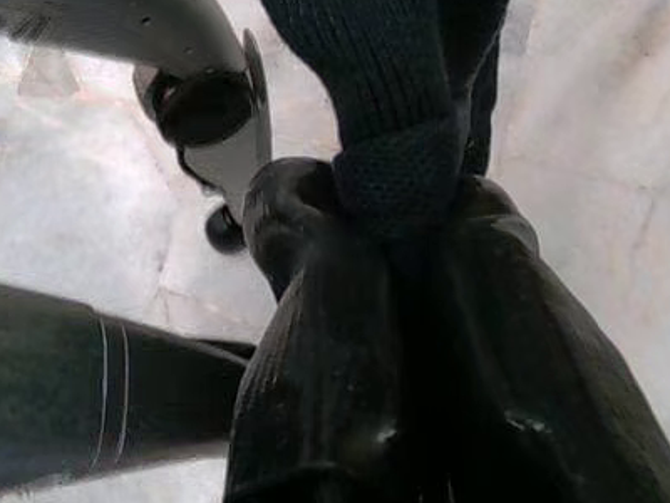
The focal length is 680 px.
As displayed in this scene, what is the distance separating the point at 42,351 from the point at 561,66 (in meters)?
0.777

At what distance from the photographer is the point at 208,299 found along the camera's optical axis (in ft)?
2.720

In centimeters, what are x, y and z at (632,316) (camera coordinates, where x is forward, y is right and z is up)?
(78.6, 34.7, -7.6)

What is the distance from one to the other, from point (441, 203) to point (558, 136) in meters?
0.827

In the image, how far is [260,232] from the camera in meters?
0.087

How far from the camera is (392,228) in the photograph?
7.4 centimetres

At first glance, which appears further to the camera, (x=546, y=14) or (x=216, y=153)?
(x=546, y=14)

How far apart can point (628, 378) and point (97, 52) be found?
37.9cm

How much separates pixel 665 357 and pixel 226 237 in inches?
20.82

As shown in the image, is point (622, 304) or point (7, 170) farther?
point (7, 170)

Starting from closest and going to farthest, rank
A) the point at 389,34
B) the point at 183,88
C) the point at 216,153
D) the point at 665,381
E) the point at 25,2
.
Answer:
1. the point at 389,34
2. the point at 25,2
3. the point at 183,88
4. the point at 216,153
5. the point at 665,381

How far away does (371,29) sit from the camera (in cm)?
6.8

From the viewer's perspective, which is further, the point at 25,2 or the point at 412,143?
the point at 25,2

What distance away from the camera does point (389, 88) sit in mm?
70

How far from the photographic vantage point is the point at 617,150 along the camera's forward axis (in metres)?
0.825

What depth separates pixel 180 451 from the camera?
31.6 centimetres

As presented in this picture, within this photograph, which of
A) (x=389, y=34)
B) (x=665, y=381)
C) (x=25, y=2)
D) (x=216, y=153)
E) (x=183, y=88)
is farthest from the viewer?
(x=665, y=381)

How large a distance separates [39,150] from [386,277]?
3.123 feet

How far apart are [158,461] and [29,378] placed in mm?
88

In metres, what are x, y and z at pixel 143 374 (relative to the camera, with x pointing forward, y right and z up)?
(0.296, -0.084, -0.054)

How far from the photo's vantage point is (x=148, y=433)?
0.294m

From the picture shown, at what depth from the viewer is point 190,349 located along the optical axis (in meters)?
0.334

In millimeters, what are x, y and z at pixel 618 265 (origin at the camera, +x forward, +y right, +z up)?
(799, 338, -17)
